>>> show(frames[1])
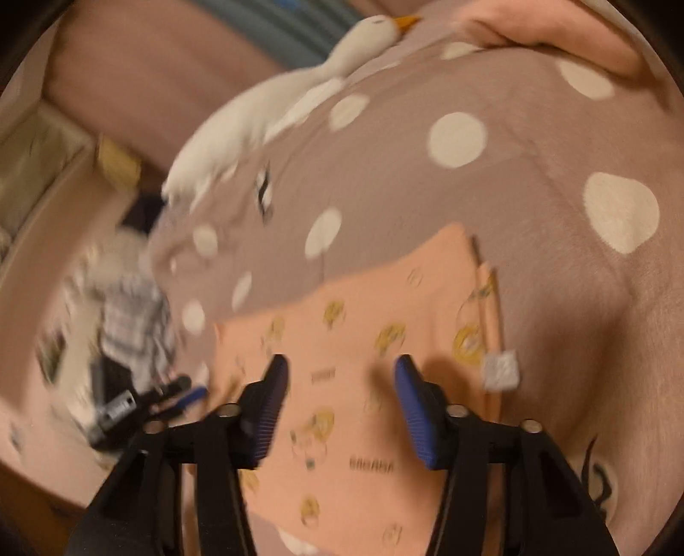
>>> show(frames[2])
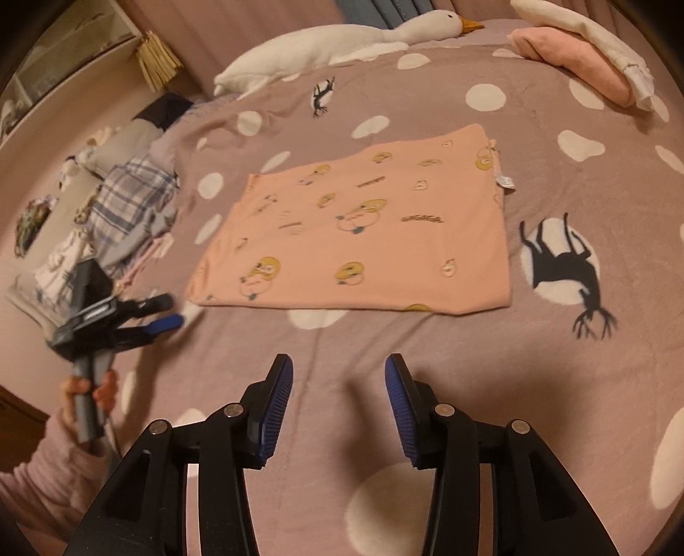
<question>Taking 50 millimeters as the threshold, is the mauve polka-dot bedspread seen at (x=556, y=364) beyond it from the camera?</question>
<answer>Yes.</answer>
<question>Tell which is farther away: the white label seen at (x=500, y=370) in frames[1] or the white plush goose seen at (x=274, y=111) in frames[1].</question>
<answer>white plush goose</answer>
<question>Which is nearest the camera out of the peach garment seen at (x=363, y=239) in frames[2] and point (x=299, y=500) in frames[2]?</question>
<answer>point (x=299, y=500) in frames[2]</answer>
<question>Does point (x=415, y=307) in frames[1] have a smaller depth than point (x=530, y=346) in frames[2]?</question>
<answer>No.</answer>
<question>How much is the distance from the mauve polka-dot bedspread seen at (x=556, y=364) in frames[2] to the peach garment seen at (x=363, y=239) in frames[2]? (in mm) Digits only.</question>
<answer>180</answer>
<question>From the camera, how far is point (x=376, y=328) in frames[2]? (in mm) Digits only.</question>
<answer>177</answer>
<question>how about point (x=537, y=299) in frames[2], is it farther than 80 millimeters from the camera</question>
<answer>Yes.</answer>
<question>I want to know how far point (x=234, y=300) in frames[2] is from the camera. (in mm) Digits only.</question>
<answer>263</answer>
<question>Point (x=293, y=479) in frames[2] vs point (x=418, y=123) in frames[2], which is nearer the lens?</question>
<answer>point (x=293, y=479) in frames[2]</answer>
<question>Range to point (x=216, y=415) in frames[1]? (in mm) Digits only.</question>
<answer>75</answer>
